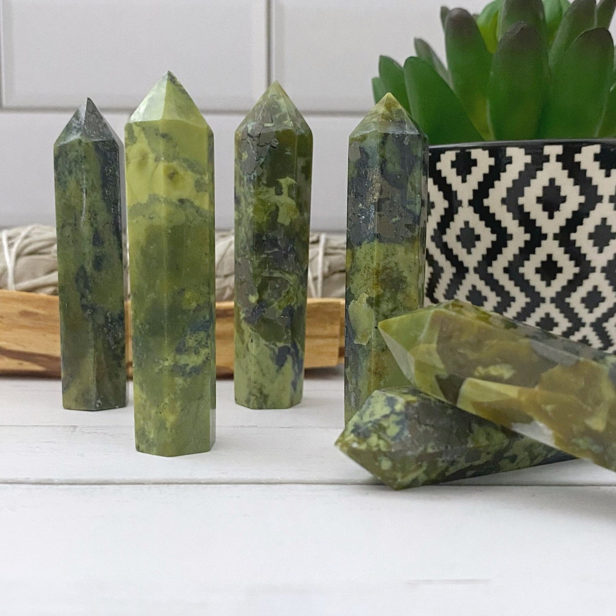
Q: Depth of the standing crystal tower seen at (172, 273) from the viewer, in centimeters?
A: 21.7
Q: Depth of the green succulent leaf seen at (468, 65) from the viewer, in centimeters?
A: 24.9
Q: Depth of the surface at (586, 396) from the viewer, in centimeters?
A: 19.5
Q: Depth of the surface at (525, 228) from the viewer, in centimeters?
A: 25.0
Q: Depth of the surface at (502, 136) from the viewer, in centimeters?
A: 25.0
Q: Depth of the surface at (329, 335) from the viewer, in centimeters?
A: 30.2
